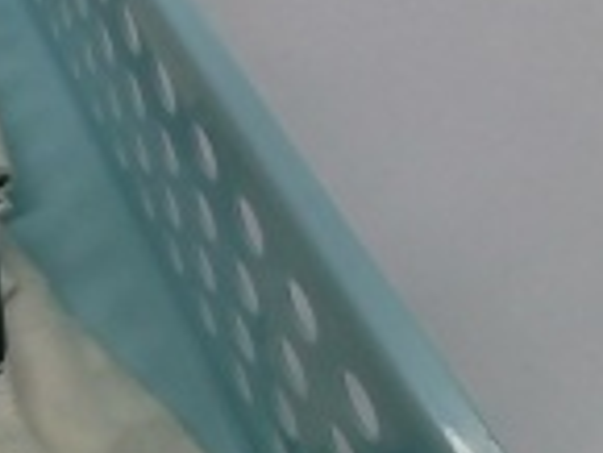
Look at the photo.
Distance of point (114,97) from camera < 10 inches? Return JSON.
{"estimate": true}
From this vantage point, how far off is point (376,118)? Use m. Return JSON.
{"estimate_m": 0.230}
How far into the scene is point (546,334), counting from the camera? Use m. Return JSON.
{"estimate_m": 0.197}
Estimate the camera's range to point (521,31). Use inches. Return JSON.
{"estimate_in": 9.8}
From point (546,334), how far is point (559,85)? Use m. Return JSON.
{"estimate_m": 0.075}
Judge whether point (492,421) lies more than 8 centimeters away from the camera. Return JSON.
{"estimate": true}
